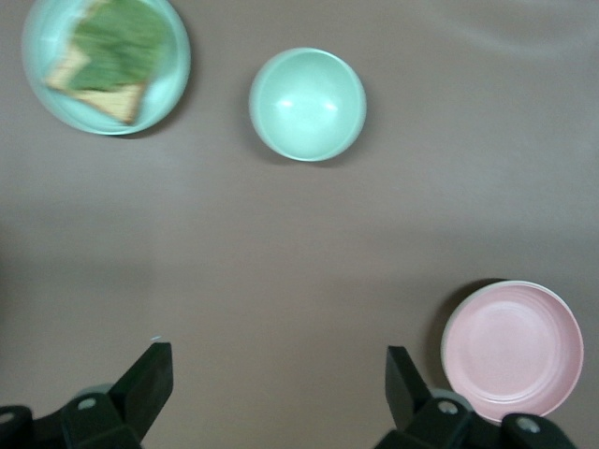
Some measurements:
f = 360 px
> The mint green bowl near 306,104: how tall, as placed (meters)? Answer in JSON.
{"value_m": 0.051}
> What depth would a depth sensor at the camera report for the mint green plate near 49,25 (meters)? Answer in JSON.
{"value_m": 0.462}
